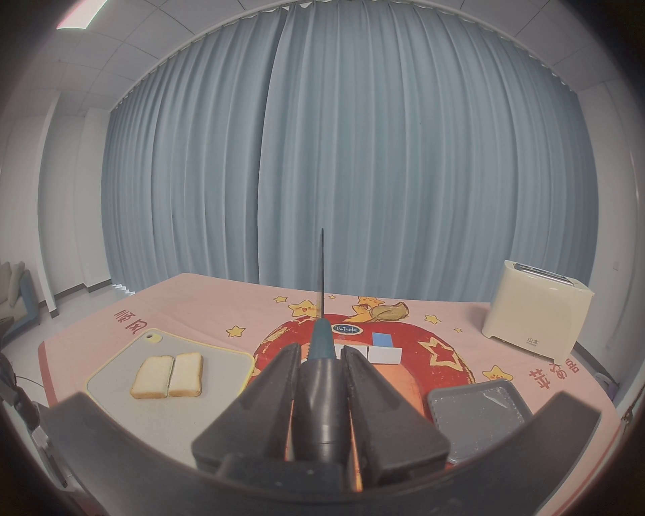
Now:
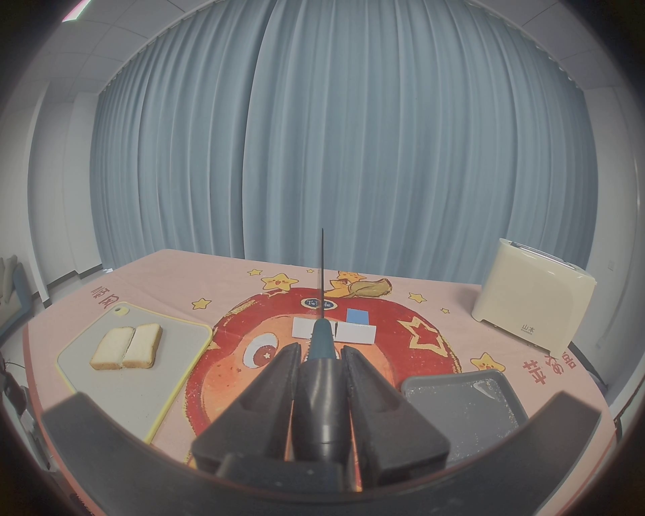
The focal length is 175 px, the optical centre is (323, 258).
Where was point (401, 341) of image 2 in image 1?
[423, 360]
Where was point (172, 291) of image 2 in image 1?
[203, 318]
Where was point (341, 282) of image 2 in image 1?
[363, 307]
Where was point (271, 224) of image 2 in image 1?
[286, 248]
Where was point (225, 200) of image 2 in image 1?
[240, 224]
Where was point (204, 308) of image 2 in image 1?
[240, 336]
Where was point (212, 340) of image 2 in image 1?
[255, 367]
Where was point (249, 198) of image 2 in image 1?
[264, 223]
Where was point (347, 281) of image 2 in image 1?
[367, 306]
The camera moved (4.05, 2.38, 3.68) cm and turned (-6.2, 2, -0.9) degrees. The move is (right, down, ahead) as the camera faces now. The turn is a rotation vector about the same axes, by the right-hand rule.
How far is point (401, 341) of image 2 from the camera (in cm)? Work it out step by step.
In image 1: (423, 360)
Lens distortion: too large to triangulate
Depth ≈ 22.9 cm
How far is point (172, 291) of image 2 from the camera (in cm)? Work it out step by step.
In image 1: (203, 318)
Lens distortion: too large to triangulate
Depth ≈ 29.4 cm
